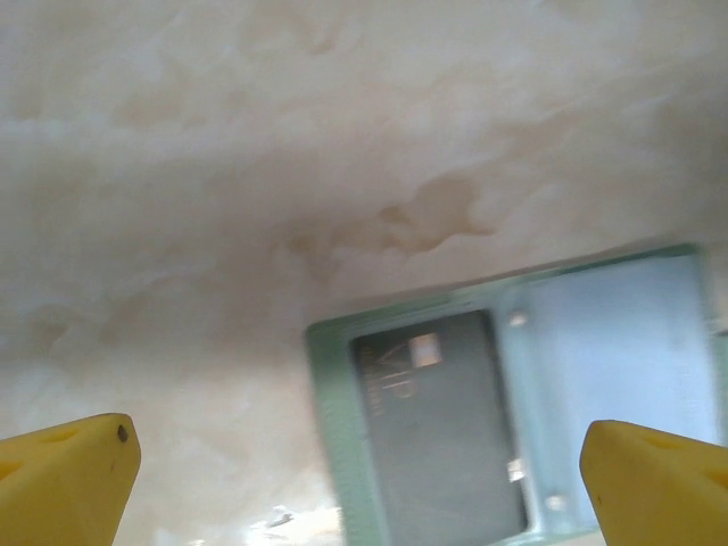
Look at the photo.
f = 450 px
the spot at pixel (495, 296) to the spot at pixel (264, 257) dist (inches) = 3.5
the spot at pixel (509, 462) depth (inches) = 6.8
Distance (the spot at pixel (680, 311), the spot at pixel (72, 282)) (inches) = 9.3
